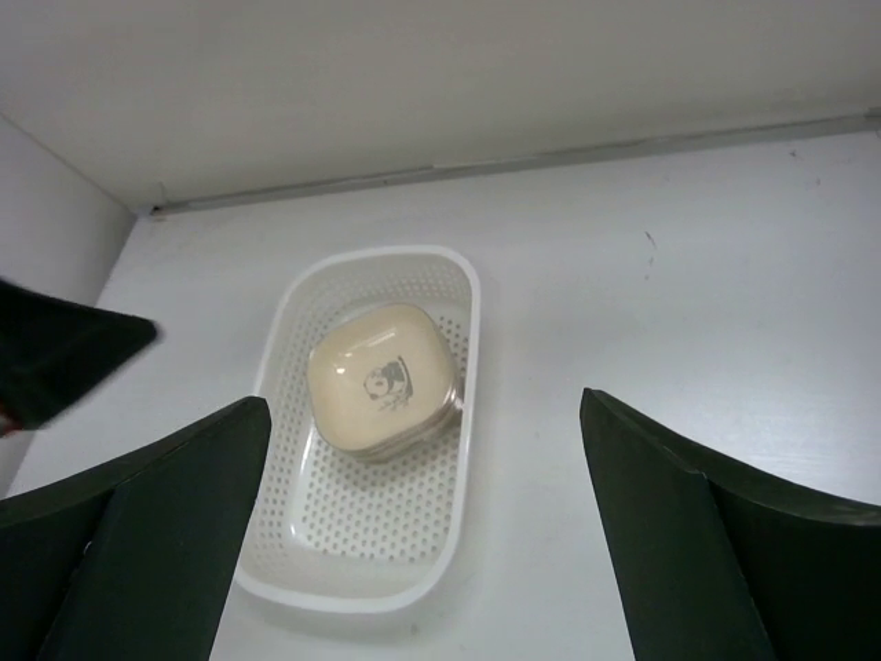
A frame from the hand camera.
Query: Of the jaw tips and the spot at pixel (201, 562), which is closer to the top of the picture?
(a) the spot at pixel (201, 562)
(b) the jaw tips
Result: b
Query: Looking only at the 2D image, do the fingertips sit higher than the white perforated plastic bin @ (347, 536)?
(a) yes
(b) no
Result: a
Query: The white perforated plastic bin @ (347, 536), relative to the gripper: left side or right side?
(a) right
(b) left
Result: b
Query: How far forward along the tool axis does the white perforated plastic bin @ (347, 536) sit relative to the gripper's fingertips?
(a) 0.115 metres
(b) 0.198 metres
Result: a
